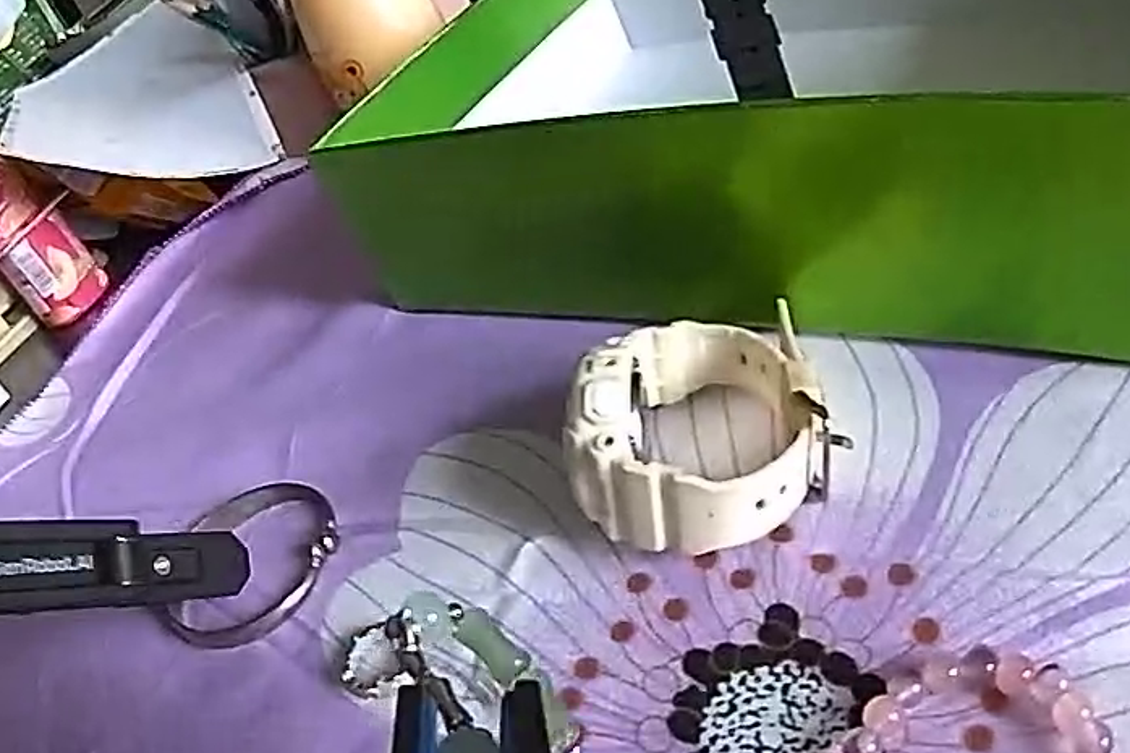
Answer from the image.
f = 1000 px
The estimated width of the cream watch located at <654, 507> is 6.2 centimeters.
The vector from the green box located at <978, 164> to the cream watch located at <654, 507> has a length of 10.8 centimeters.
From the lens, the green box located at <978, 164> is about 19.5 centimeters away.
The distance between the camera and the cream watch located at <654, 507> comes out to 21.8 centimeters.
